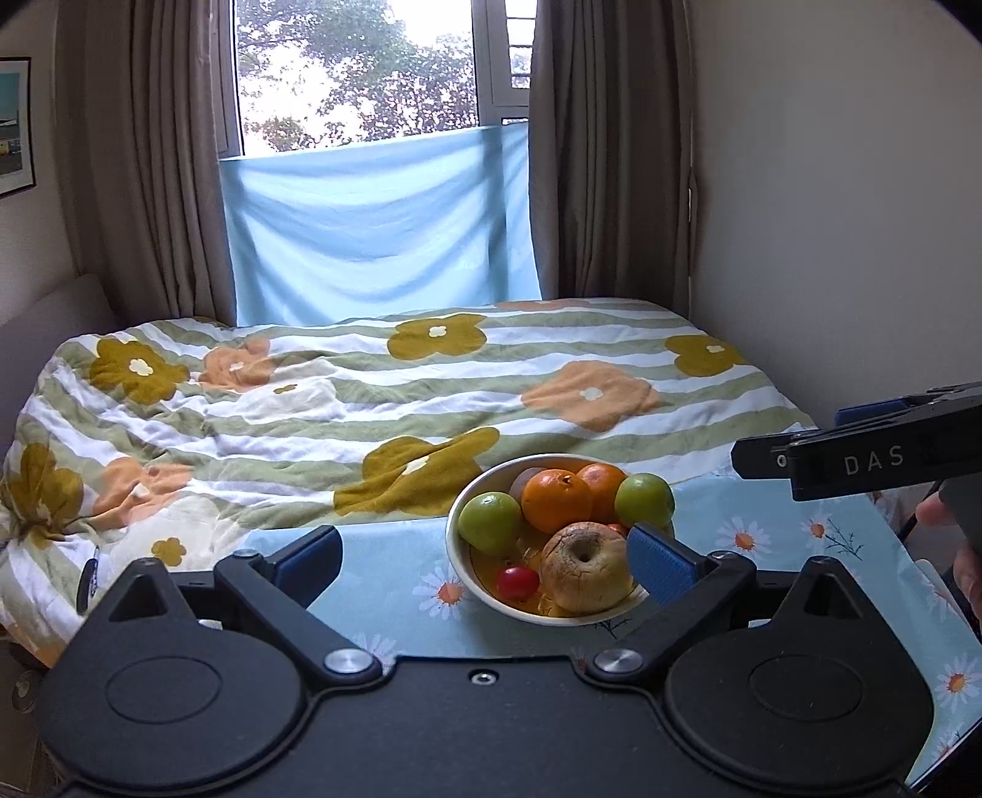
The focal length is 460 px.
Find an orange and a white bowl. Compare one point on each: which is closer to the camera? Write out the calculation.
Orange: pixel (557, 499), depth: about 35.7 cm
White bowl: pixel (499, 477), depth: about 44.6 cm
Comparison: 35.7 < 44.6
Closer: orange
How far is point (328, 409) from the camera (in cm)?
95.4
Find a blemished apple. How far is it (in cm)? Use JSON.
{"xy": [584, 572], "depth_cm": 30.6}
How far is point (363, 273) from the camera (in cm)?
151.3
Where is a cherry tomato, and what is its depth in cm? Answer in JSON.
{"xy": [516, 583], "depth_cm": 34.2}
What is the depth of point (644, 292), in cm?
151.0
